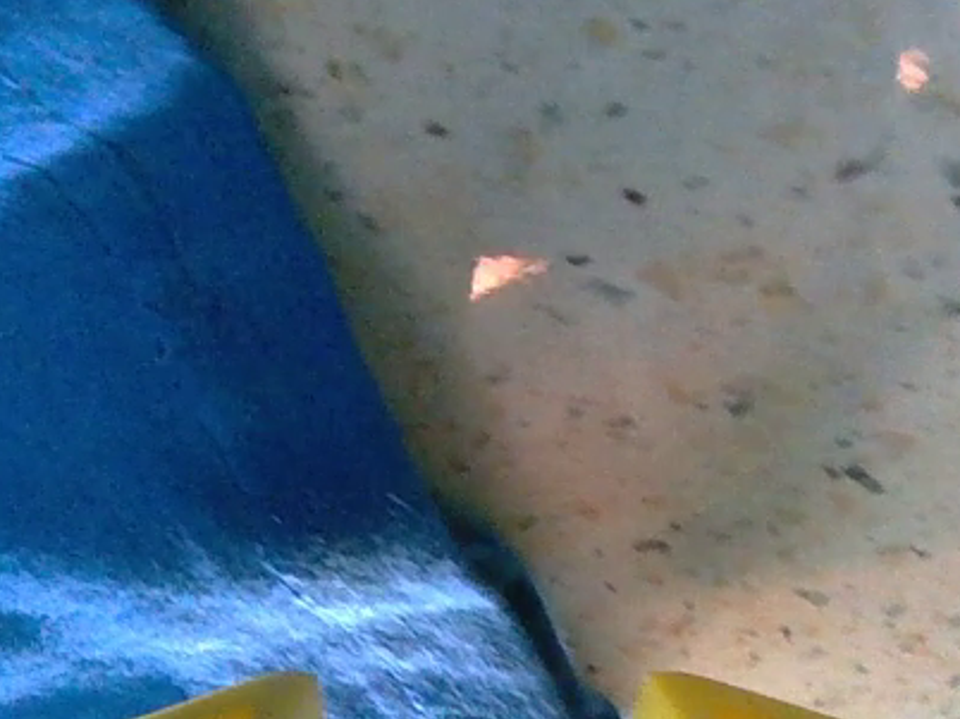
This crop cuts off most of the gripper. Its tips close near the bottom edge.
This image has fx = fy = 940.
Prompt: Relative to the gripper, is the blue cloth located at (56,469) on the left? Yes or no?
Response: yes

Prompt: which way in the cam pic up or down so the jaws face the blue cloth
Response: up

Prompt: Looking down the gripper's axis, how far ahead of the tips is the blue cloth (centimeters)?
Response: 1.2

